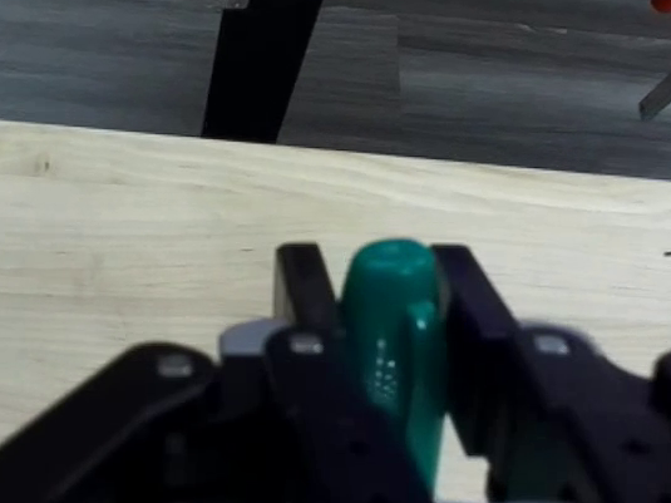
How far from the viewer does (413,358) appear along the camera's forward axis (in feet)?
0.522

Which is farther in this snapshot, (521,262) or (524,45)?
(524,45)

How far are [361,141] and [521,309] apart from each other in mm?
1072

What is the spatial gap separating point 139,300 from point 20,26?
3.813ft

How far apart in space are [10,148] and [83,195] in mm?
36

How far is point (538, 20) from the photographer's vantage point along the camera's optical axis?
1.595 metres

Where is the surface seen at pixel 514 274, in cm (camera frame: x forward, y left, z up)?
(38.6, -7.1, -0.9)

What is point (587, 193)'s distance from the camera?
16.11 inches

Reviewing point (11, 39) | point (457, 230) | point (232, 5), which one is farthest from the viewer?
point (11, 39)

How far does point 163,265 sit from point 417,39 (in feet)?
4.075

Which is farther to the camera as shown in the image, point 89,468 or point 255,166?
point 255,166

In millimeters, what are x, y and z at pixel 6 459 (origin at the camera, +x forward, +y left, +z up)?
(98, 36, -23)

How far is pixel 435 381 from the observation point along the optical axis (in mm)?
160

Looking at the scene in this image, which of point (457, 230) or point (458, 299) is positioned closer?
point (458, 299)

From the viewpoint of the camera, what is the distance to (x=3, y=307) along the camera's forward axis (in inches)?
13.09

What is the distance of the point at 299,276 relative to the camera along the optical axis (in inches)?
6.00

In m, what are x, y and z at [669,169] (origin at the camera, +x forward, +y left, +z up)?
(1.537, -0.520, 0.131)

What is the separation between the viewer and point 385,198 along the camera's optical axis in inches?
15.20

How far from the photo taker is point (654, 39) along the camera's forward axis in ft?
5.348

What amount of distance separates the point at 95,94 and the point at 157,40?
0.139 metres

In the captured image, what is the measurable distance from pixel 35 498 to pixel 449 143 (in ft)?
4.602

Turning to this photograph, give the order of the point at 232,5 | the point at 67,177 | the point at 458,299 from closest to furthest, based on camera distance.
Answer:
the point at 458,299 < the point at 67,177 < the point at 232,5

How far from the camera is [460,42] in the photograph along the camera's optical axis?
1546 millimetres
